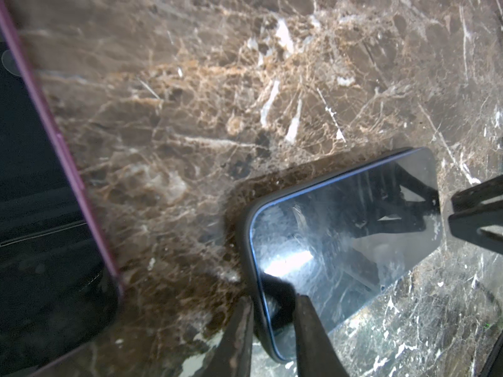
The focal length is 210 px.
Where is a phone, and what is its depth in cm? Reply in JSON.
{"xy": [335, 236], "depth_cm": 10.8}
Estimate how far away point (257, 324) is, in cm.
9.3
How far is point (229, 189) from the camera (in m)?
0.094
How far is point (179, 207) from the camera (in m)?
0.084
